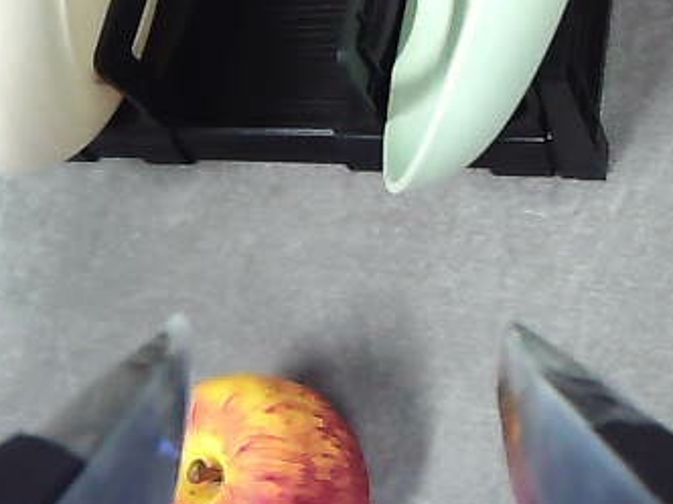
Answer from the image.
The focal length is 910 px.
what is distance of the apple near (266, 494) to the camera
Report lengths in centimeters. -> It's 27 cm away.
Compute the depth of the spot at (461, 148) in camera coordinates. Report lengths in centimeters. -> It's 24 cm away.
what is distance of the spot at (461, 393) to the camera
Report lengths in centimeters. -> 32 cm from the camera.
